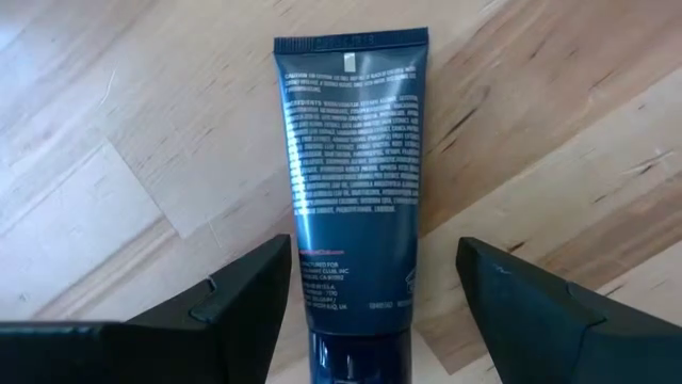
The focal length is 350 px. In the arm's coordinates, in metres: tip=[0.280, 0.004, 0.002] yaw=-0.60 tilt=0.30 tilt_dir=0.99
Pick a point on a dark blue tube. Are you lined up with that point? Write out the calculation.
Dark blue tube: pixel (352, 160)
Spot straight below the gripper: (375, 255)
Gap right in the image ≈ -0.008 m
Gap up in the image ≈ 0.029 m
Image right, in the arm's axes = (cos(yaw), sin(yaw)) = (cos(-0.60), sin(-0.60)) = (0.825, -0.565)
Image up, in the arm's axes = (-sin(yaw), cos(yaw)) = (0.565, 0.825)
Move = gap right × image right + gap up × image up = -0.008 × (0.825, -0.565) + 0.029 × (0.565, 0.825) = (0.010, 0.028) m
Target = tip + move = (0.280, 0.004) + (0.010, 0.028) = (0.290, 0.032) m
Distance to move = √(0.010² + 0.028²) = 0.030 m
Lined up (within 0.02 m)? 0.030 ≥ 0.02, so no
